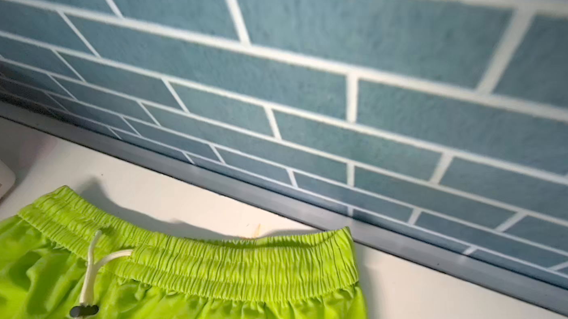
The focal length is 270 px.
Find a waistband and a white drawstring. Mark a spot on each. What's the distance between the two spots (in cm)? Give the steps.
Waistband: at (294, 267), depth ~ 23.7 cm
White drawstring: at (83, 311), depth ~ 22.7 cm
Difference in the image plane ~ 17.7 cm
Depth difference = 23.7 - 22.7 = 1.0 cm
Distance = sqrt(difference in the image plane**2 + depth difference**2) = sqrt(17.7**2 + 1.0**2) = 17.7 cm
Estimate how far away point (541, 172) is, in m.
0.149
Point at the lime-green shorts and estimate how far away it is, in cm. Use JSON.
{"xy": [188, 296], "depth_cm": 24.1}
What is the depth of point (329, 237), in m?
0.248
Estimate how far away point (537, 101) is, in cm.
11.6
